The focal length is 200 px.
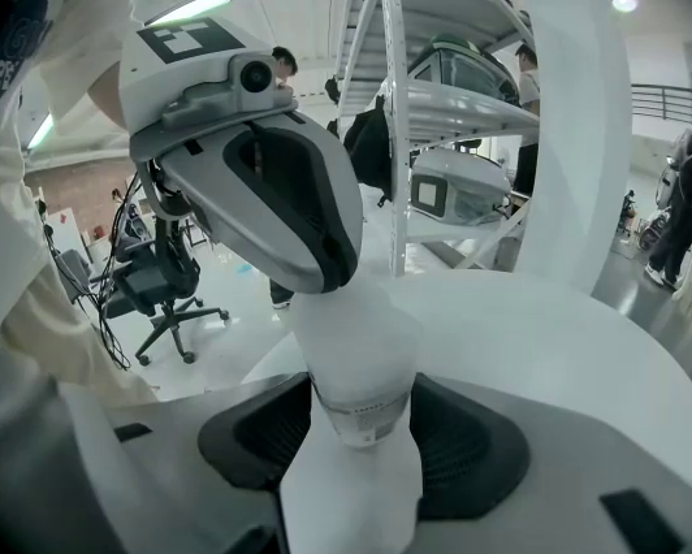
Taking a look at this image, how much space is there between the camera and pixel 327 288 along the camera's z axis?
0.268ft

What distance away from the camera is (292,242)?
0.075 metres

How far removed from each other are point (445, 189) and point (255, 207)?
689 mm

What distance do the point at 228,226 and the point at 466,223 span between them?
30.03 inches

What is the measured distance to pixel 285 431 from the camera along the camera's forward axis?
76 mm

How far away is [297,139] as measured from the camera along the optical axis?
0.088 m

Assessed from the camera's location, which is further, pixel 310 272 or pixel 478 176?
pixel 478 176

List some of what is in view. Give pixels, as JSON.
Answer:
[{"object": "container", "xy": [355, 364]}]

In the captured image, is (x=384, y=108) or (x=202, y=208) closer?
(x=202, y=208)

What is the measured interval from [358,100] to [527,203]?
1417mm

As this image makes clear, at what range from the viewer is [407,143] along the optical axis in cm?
38.6

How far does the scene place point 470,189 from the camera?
55.8 cm

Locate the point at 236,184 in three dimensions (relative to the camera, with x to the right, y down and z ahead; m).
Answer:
(-0.049, -0.041, 0.077)

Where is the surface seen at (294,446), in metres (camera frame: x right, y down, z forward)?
(-0.028, 0.087, 0.081)

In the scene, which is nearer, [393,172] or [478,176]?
[393,172]

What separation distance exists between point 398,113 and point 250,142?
421 mm

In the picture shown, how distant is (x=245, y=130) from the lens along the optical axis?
0.299 feet

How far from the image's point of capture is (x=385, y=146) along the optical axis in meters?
0.415
